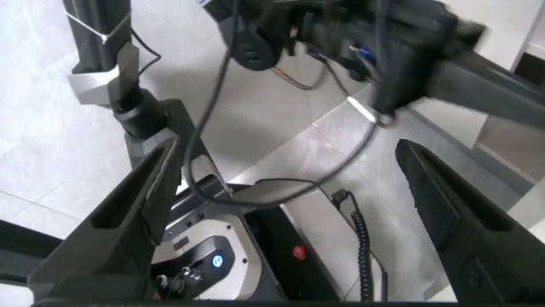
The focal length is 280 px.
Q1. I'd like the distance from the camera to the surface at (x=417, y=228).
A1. 74.4 cm

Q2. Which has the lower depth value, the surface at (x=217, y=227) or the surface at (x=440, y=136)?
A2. the surface at (x=217, y=227)

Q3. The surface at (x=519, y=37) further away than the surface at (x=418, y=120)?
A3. nope

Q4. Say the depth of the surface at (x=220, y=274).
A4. 45.4 cm

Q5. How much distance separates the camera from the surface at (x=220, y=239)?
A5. 48.4 cm

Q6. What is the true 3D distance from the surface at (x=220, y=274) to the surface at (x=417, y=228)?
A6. 55.8 cm

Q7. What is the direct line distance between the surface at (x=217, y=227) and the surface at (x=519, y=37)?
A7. 59.5 cm

